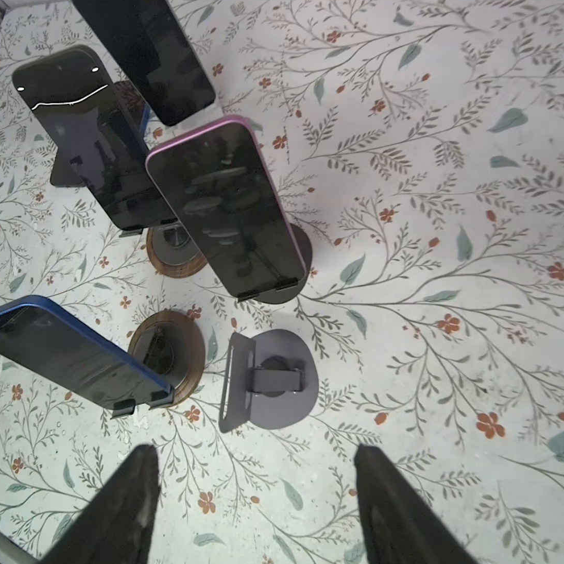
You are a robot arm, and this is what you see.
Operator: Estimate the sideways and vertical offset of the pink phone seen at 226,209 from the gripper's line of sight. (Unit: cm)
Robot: 1.8 left; 1.4 up
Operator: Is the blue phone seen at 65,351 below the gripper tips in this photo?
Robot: no
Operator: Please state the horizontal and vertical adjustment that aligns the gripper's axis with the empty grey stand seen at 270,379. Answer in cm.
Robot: 1.3 right; 11.1 down
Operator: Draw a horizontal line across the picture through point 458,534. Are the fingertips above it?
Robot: yes
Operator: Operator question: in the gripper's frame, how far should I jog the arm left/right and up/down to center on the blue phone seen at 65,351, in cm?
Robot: 13.4 left; 7.3 down
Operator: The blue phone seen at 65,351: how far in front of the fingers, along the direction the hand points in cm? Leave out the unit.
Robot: 13.5
